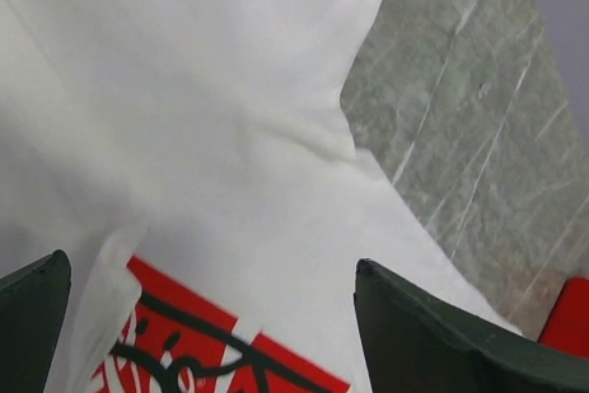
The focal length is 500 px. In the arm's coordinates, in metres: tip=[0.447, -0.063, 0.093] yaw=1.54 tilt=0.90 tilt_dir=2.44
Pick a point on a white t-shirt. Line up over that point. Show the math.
White t-shirt: at (57, 73)
Where the gripper would land: (102, 218)
Error right in the picture ≈ -0.016 m
Error up in the picture ≈ 0.059 m
Picture right, in the arm's axes = (cos(yaw), sin(yaw)) = (cos(1.54), sin(1.54)) = (0.031, 1.000)
Picture up, in the arm's axes = (-sin(yaw), cos(yaw)) = (-1.000, 0.031)
Move = error right · picture right + error up · picture up = -0.016 · (0.031, 1.000) + 0.059 · (-1.000, 0.031) = (-0.059, -0.014) m
Goal = tip + move = (0.447, -0.063) + (-0.059, -0.014) = (0.388, -0.077) m
Distance to move = √((-0.059)² + (-0.014)²) = 0.061 m
Lined up before moving (within 0.02 m)? 0.061 ≥ 0.02, so no
